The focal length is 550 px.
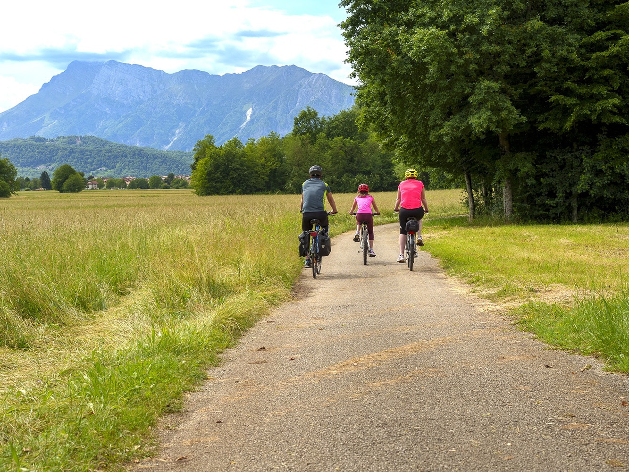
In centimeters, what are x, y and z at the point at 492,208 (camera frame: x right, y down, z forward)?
(823, -125, 2563)

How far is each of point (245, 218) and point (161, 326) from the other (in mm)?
12376

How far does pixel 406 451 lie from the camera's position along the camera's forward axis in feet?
10.7

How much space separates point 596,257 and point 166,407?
10774 mm

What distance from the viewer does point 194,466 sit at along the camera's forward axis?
3168mm

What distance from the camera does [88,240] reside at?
11349 millimetres

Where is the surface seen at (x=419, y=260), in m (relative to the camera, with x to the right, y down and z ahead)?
(2.60, 0.60, 13.72)

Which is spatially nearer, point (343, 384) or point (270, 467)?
point (270, 467)

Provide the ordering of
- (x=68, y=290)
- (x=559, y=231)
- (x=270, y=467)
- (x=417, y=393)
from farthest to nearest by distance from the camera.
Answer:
(x=559, y=231) → (x=68, y=290) → (x=417, y=393) → (x=270, y=467)

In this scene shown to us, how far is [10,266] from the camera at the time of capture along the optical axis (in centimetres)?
802

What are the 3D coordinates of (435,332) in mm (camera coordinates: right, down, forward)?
(1371, 1096, 6299)

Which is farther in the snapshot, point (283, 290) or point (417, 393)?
point (283, 290)

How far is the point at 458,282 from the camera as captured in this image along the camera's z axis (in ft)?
33.7

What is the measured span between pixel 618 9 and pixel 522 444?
69.5ft

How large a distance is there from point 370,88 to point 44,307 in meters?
18.9

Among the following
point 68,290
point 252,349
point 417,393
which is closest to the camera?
point 417,393

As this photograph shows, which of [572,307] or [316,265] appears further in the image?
[316,265]

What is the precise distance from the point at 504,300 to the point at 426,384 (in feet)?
13.6

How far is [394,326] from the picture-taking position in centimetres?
665

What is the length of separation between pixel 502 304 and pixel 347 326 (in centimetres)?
258

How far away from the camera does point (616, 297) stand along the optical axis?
20.8ft

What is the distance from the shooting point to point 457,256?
13.1m

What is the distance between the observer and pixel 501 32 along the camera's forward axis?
64.8ft
